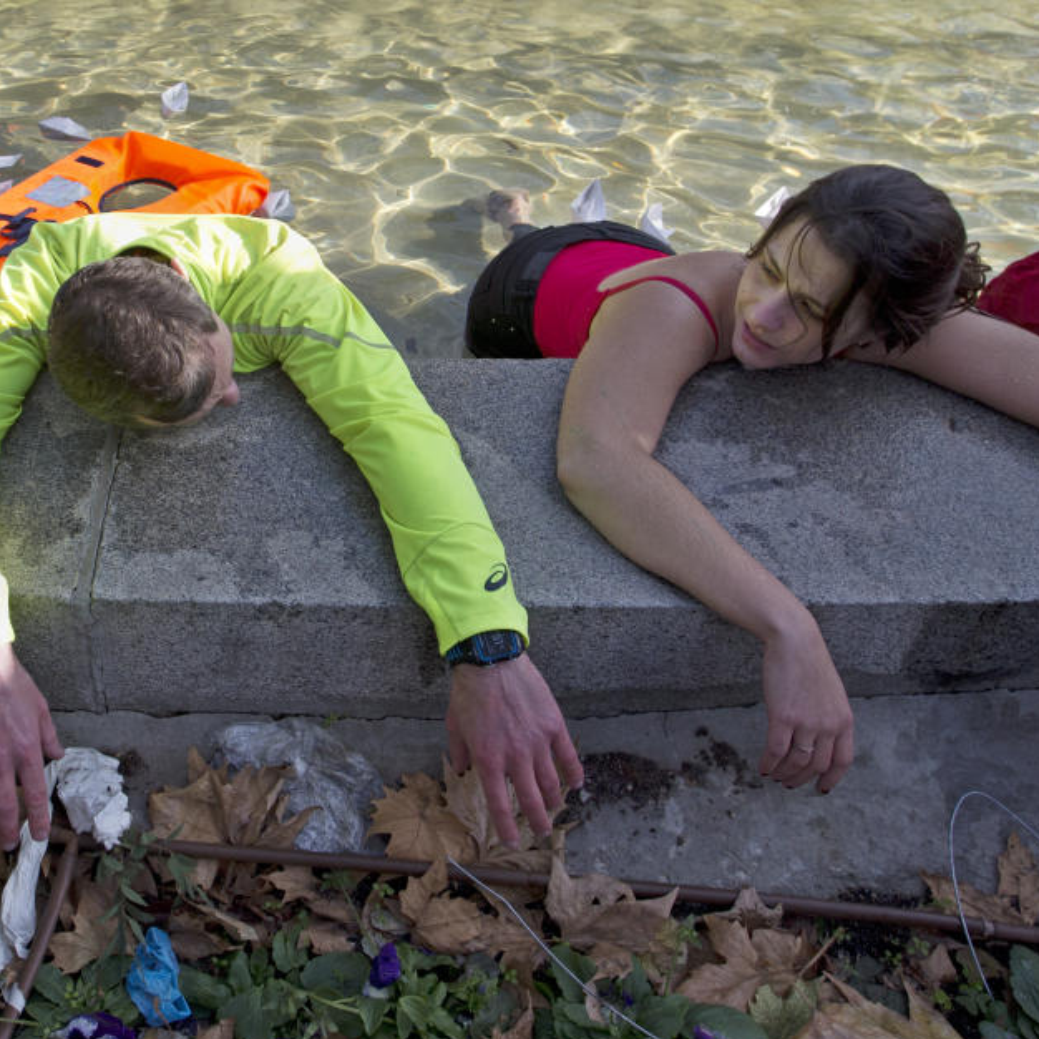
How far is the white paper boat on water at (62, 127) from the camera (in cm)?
532.0
